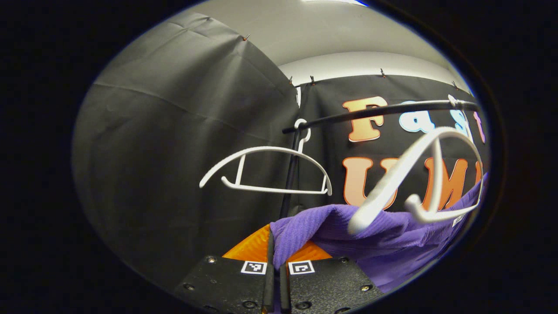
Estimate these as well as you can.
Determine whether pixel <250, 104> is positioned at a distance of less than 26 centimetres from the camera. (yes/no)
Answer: No
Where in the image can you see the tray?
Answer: Not in frame
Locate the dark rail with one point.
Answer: <379, 111>
